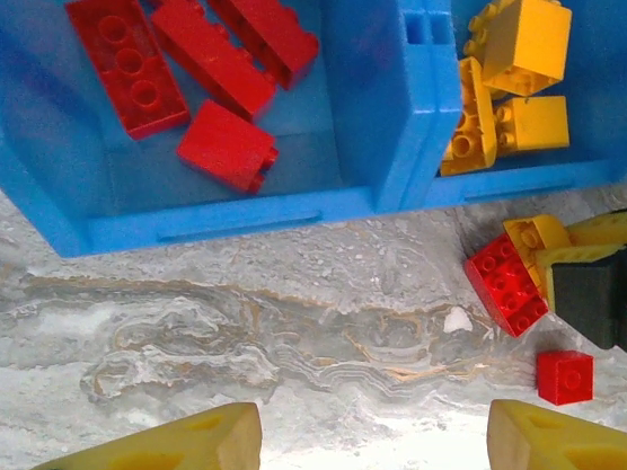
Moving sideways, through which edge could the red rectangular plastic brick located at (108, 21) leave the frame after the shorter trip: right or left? left
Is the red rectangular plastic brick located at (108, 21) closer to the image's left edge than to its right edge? yes
